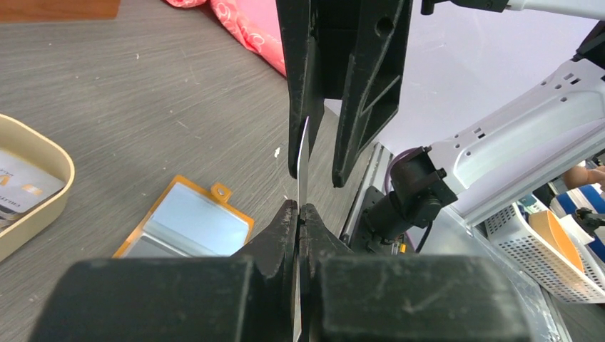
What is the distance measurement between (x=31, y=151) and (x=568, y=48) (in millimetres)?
782

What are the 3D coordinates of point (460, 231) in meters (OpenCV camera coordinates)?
(0.361, 0.134, 0.699)

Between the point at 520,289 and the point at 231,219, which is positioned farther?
the point at 520,289

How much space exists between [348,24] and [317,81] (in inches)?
1.41

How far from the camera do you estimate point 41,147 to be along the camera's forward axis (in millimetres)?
245

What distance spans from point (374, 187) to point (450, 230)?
0.23 metres

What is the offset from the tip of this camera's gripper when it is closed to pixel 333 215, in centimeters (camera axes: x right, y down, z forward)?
(5.0, 4.7, 32.2)

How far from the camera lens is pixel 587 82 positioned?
322 millimetres

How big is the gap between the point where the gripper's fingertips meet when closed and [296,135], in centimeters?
4.0

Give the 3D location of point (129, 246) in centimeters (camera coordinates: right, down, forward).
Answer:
(-14.7, 6.2, 26.0)

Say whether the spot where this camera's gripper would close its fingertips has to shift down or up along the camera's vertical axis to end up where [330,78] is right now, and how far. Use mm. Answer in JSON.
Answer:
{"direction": "up", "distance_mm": 80}

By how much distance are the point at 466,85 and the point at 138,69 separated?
60.5cm

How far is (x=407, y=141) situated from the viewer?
2.427ft

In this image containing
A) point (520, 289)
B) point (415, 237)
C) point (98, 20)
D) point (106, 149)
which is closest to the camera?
point (106, 149)

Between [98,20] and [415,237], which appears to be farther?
[415,237]

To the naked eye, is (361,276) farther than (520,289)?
No

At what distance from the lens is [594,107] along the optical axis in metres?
0.32

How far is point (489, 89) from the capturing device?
2.041ft

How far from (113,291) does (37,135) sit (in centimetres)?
28.5

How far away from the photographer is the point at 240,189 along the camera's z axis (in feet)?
1.29

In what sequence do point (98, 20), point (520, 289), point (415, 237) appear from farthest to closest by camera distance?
point (520, 289) → point (415, 237) → point (98, 20)

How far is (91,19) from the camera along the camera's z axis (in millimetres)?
434

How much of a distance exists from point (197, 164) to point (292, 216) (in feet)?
0.95

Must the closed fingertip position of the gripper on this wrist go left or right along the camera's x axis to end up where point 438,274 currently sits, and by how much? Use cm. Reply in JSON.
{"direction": "right", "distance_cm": 1.7}

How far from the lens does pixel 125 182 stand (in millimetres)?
308

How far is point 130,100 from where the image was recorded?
38.1 centimetres

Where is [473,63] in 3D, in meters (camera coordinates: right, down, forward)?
(0.341, -0.218, 0.610)
